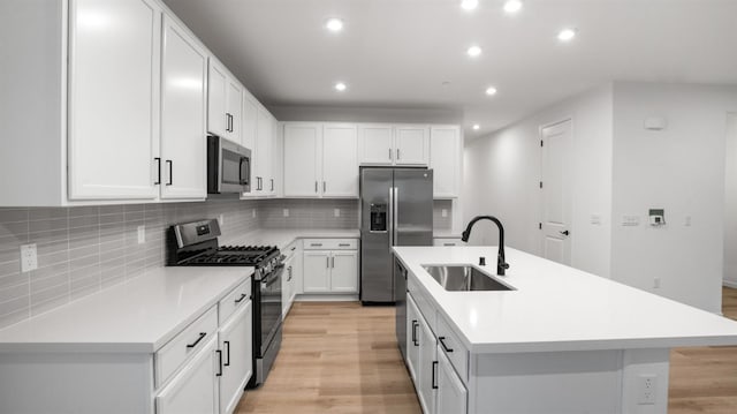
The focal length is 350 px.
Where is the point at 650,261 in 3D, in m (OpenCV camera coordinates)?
(3.20, 0.61, 3.99)

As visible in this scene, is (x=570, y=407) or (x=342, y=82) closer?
(x=570, y=407)

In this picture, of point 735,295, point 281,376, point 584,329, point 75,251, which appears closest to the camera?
point 584,329

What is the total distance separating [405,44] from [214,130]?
1.67m

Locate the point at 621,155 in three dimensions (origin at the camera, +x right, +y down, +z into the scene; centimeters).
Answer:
(281, -58, 391)

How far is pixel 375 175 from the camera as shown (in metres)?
4.37

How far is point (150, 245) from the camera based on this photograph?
2270 millimetres

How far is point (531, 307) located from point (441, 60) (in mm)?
2518

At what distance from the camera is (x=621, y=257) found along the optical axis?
3.93 meters

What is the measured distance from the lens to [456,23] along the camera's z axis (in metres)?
2.55

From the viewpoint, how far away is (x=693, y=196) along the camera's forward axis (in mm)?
4039

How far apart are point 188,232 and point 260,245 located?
3.03 ft

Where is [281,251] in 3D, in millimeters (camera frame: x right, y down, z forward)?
(-849, 439, 3432)

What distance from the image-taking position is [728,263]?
5500mm

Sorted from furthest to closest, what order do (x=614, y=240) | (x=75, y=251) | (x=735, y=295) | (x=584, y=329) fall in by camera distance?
1. (x=735, y=295)
2. (x=614, y=240)
3. (x=75, y=251)
4. (x=584, y=329)

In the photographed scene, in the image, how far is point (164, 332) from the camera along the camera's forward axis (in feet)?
4.14

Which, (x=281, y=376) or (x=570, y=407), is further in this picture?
(x=281, y=376)

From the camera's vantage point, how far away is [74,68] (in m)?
1.19

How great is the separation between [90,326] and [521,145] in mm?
6100

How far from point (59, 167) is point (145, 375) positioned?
0.76 metres

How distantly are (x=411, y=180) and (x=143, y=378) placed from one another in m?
3.57

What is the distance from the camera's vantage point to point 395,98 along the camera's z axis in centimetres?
455

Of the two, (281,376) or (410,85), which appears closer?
(281,376)
